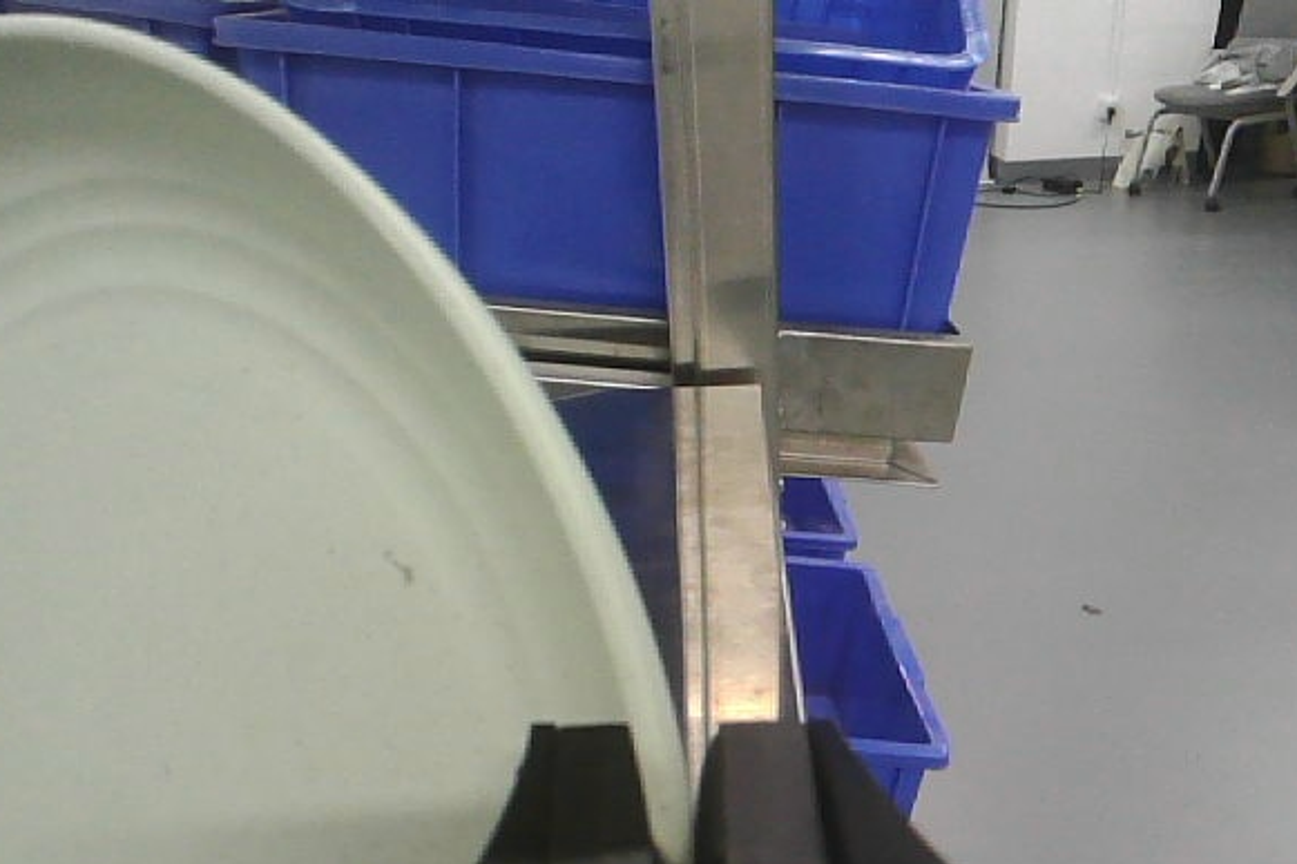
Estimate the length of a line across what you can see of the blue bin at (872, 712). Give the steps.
Actual span ≈ 26.9 cm
Edges: (812, 560), (910, 809)
Span in pixels = √((910 - 812)² + (809 - 560)²) = 268 px
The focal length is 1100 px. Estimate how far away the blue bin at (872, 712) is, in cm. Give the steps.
Depth = focal length · actual span / span in pixels = 1100 · 26.9 / 268 = 110.4 cm
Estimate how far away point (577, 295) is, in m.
0.688
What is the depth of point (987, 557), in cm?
179.1
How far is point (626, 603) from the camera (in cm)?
11.0
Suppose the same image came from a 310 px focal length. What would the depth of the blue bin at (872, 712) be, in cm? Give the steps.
Depth = focal length · actual span / span in pixels = 310 · 26.9 / 268 = 31.1 cm
